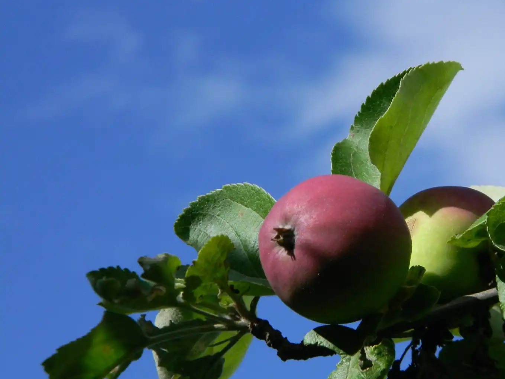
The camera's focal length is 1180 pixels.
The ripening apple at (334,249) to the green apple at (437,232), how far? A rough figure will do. 0.05 m
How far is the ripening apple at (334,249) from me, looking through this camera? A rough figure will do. 0.45 m
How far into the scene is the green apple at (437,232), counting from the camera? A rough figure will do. 0.48 m
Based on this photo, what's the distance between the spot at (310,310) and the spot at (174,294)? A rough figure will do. 0.06 m
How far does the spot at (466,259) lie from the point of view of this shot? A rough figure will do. 0.48 m
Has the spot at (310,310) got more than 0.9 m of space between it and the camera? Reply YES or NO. NO
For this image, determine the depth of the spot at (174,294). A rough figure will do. 0.47 m
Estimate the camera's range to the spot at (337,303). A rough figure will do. 0.45 m
